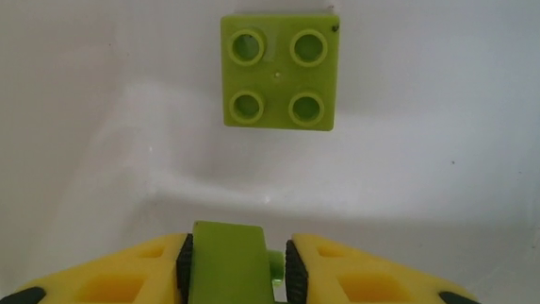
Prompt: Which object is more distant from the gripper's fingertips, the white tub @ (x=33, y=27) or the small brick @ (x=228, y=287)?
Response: The white tub.

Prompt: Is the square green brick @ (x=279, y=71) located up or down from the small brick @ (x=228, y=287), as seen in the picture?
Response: Up.

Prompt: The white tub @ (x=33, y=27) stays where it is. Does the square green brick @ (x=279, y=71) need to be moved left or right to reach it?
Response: Left.

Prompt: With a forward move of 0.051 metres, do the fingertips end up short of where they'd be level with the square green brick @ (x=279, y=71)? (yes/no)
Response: No.

